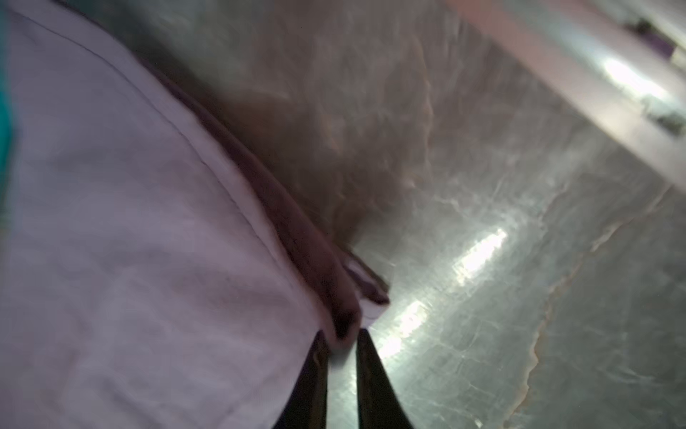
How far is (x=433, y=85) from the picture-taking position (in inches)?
4.25

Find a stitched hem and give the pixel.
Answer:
[222,178]

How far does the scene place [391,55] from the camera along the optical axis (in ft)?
0.358

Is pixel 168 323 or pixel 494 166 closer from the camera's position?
pixel 494 166

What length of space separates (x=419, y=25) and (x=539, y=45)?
0.048 meters

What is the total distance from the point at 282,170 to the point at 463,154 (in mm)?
90

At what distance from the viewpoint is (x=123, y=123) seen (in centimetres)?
13.1

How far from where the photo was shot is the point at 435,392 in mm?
140

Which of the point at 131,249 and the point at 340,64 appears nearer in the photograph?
the point at 340,64

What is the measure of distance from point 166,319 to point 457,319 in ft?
0.538

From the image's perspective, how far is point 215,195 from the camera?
133mm

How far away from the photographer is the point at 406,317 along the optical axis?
0.439 ft

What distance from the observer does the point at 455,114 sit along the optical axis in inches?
4.27

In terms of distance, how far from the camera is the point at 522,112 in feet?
0.338

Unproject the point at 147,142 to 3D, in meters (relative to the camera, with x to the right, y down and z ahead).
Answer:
(-0.104, -0.033, 0.131)

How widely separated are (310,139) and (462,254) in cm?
9.4

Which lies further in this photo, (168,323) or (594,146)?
(168,323)

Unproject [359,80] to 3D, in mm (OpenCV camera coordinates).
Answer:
(10, -56, 114)
